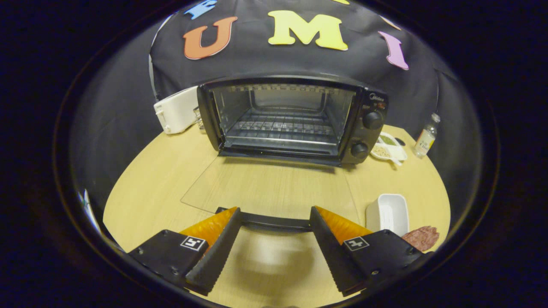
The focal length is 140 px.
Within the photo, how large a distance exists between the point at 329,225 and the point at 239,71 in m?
0.670

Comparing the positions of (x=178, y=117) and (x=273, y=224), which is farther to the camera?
(x=178, y=117)

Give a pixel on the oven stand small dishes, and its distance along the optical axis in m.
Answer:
[387, 149], 0.309 m

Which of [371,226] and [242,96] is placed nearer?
[371,226]

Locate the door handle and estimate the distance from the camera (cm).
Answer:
(274, 221), 14.7 cm

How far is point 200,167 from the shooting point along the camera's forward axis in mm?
292

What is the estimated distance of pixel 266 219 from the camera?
0.150m

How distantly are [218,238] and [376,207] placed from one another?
214 mm

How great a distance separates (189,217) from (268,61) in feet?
2.168

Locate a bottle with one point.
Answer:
[426, 137]

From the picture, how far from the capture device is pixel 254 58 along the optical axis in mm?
442

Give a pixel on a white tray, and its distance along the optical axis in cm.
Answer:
(387, 212), 17.0 cm

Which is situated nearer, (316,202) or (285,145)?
(316,202)

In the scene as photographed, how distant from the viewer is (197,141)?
377 millimetres

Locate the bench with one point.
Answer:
(158, 179)

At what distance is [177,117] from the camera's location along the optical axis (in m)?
0.376

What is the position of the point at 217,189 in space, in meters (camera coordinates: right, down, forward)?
(-0.117, 0.074, 0.243)

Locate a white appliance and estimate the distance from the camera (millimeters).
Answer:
[177,111], 366 millimeters

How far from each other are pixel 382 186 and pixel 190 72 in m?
0.907

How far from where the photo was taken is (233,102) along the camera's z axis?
0.297 metres

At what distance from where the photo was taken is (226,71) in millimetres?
478

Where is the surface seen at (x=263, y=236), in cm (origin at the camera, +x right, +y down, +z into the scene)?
(-2.1, 13.7, 17.2)

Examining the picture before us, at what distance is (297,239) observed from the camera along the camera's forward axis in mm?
166
